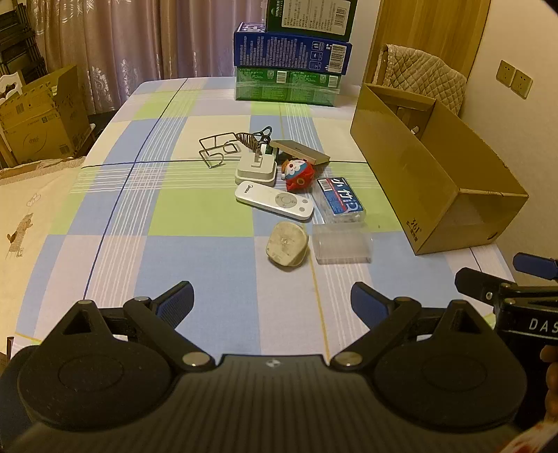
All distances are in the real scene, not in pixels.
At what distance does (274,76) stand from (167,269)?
0.511 metres

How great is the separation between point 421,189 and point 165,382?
36.7 centimetres

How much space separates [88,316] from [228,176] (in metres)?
0.372

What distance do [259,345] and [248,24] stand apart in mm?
753

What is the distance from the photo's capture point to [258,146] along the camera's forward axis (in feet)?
1.441

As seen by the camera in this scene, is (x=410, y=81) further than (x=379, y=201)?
Yes

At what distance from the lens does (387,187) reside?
0.419 m

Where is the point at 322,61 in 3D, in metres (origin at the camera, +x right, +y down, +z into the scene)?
(0.119, -0.389, 0.540)

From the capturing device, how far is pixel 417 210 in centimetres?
33.4

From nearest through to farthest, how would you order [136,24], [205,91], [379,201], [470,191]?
[470,191], [379,201], [205,91], [136,24]

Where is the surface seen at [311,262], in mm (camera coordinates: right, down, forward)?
(49, 53, 327)

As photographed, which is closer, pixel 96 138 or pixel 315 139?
pixel 315 139

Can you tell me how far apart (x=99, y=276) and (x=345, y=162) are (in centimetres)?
45.5

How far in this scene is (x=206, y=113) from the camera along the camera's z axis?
22.22 inches

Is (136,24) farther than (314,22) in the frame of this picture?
Yes

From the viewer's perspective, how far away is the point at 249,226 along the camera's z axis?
0.358 metres

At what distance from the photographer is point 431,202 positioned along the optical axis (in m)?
0.298

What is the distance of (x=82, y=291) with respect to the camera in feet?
0.860

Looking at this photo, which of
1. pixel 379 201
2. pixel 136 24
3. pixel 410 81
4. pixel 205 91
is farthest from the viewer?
pixel 136 24

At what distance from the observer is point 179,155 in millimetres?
453

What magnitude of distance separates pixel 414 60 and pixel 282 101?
1.716 ft

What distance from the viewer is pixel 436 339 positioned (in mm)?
60

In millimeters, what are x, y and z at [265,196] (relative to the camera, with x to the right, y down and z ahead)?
(-12, -36, 378)
